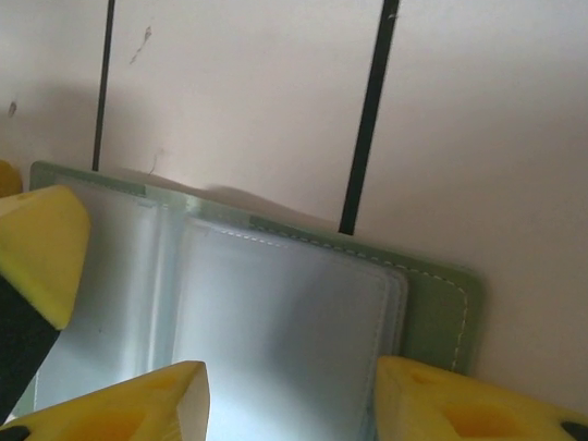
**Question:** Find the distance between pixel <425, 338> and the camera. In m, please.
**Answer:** Approx. 0.092 m.

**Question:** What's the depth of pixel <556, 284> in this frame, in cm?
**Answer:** Approx. 8.1 cm.

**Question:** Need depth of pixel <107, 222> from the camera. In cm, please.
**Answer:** Approx. 15.0 cm.

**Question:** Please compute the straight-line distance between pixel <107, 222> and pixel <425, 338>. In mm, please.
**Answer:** Approx. 113 mm.

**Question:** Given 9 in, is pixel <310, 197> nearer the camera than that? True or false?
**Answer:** True.

